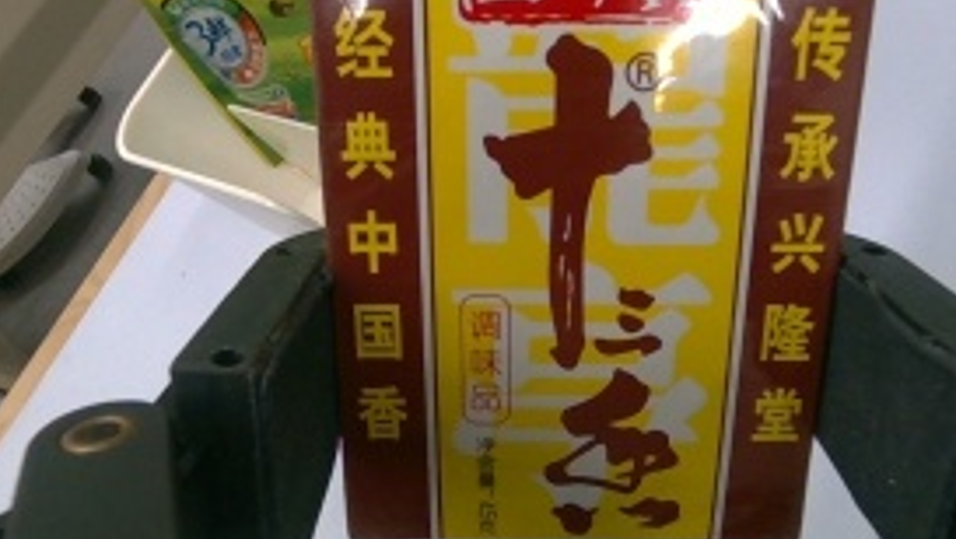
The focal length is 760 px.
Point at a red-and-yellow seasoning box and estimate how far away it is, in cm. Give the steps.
Position in the image: (593, 1)
Endpoints: (323, 180), (845, 180)
Span in the image = 845 - 323 = 522 px
Physical span: about 5.4 cm
Distance = focal length * physical span / span in the image = 760 * 5.4 / 522 = 7.9 cm
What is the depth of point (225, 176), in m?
0.323
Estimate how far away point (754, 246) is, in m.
0.078
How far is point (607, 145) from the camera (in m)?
0.077
